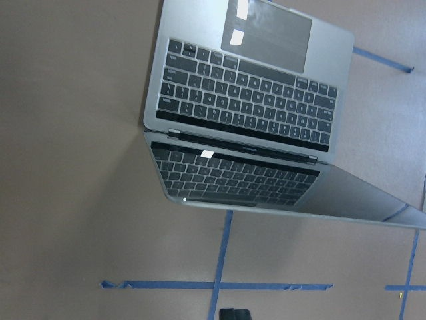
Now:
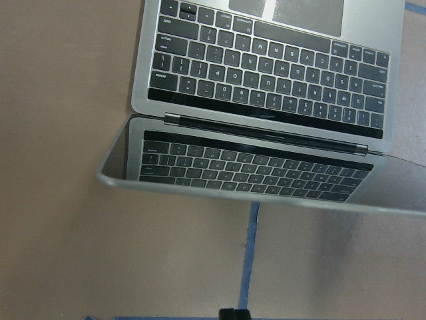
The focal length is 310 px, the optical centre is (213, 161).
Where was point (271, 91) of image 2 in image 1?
[249, 115]
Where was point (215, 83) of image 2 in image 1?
[208, 107]
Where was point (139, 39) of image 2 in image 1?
[150, 70]
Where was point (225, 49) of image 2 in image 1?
[216, 81]
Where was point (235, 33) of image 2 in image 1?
[225, 69]
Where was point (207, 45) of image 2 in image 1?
[202, 77]
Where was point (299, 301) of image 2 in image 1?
[259, 270]
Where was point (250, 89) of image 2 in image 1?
[233, 113]
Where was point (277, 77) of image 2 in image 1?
[253, 104]
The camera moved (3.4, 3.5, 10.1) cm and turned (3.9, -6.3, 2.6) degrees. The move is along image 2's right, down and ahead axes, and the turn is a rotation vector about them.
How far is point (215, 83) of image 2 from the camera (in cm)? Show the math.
Same point in image 1: (208, 107)
Lens distortion: small
Corrected for the turn = (208, 107) rotated by (-3.9, 6.3, -2.6) degrees = (240, 128)
Parallax in y = 128 − 83 = 45 px
Pixels from centre = 128 − 161 = -33 px
Depth = (focal length × move down − pixels from centre × move ahead) / parallax = (310 × 3.5 − (-33) × 10.1) / 45 = (1085 − (-333.3)) / 45 = 1418.3 / 45 = 31.5 cm
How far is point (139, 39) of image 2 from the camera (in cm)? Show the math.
Same point in image 1: (150, 70)
Lens distortion: small
Corrected for the turn = (150, 70) rotated by (-3.9, 6.3, -2.6) degrees = (182, 96)
Parallax in y = 96 − 39 = 57 px
Pixels from centre = 96 − 161 = -65 px
Depth = (focal length × move down − pixels from centre × move ahead) / parallax = (310 × 3.5 − (-65) × 10.1) / 57 = (1085 − (-656.5)) / 57 = 1741.5 / 57 = 30.6 cm
